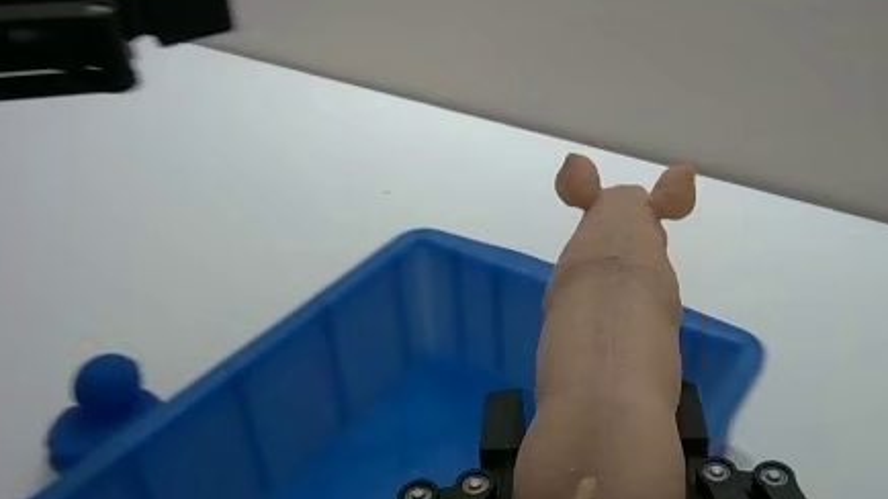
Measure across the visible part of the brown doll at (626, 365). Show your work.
Physical span ~ 2.7 cm
Opposite edges: (539, 357), (680, 371)
Apparent span = sqrt((680 - 539)**2 + (371 - 357)**2) = 142 px
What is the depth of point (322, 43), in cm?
73.8
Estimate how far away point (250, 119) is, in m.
0.667
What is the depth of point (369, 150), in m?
0.623
